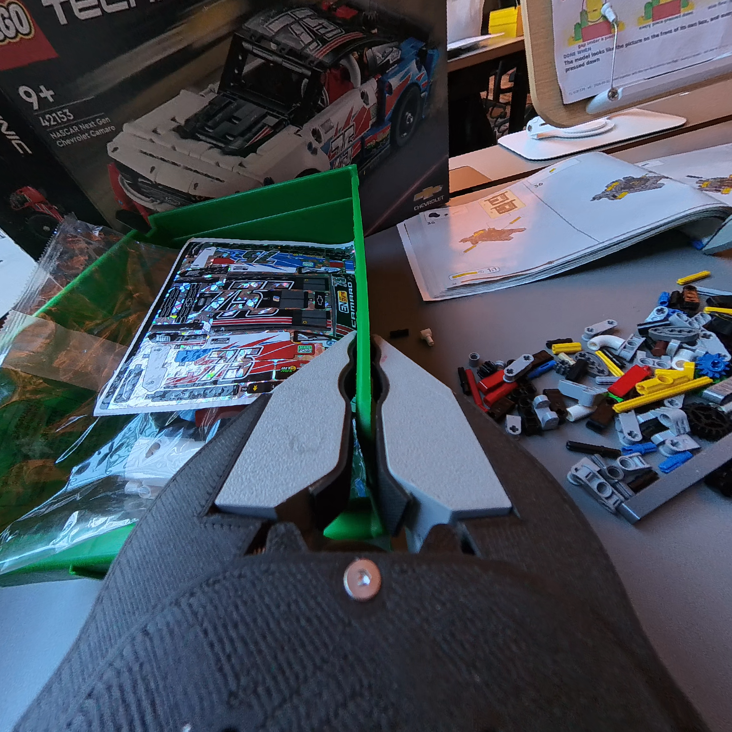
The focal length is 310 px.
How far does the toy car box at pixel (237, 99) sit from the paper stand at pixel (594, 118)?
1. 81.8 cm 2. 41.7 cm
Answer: 2. 41.7 cm
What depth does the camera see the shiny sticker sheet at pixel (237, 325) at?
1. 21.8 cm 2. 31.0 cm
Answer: 1. 21.8 cm
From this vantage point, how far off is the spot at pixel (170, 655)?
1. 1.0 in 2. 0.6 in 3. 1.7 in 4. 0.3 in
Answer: 3. 1.7 in
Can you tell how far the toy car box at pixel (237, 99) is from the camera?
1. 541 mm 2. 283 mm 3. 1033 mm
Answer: 2. 283 mm
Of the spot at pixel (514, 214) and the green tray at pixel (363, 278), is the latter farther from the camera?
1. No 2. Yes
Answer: 1. No
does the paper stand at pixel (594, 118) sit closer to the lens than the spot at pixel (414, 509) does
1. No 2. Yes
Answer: 1. No
